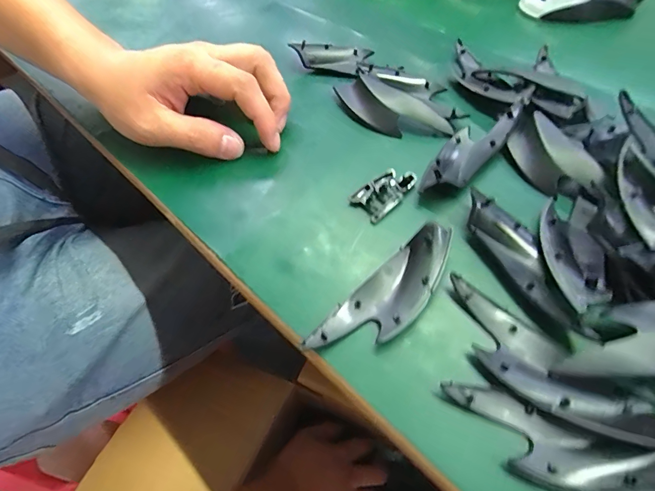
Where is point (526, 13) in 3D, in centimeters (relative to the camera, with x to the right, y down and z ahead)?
(19.9, -23.2, 37.7)

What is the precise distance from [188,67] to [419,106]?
0.547ft

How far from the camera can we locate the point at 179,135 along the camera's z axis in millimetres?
267

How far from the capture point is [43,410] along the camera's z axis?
0.318 metres

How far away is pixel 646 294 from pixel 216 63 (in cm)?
28.9

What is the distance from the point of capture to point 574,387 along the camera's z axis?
171 mm

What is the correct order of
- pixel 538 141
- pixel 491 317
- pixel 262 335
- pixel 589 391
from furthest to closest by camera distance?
pixel 262 335, pixel 538 141, pixel 491 317, pixel 589 391

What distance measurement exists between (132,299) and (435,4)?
46.7 cm

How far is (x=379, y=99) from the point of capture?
0.287 meters

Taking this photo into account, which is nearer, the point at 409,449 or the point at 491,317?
the point at 409,449

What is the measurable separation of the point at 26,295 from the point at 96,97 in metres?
0.183

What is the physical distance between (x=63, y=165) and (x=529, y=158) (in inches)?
18.45

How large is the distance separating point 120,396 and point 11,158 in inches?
10.22

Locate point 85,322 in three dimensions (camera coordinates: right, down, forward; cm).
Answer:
(-21.7, 6.8, 33.6)

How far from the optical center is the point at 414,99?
28.5 centimetres

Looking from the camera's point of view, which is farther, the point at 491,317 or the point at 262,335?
the point at 262,335

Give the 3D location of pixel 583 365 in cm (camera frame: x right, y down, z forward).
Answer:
(11.8, 5.5, 17.3)

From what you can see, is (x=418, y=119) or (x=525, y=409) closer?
(x=525, y=409)

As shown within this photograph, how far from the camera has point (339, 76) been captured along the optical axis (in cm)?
32.8

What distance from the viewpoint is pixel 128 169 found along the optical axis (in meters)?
0.293

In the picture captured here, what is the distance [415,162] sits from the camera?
0.272 meters

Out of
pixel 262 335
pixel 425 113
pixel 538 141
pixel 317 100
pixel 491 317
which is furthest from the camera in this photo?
pixel 262 335

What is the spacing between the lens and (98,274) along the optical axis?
36.1 cm
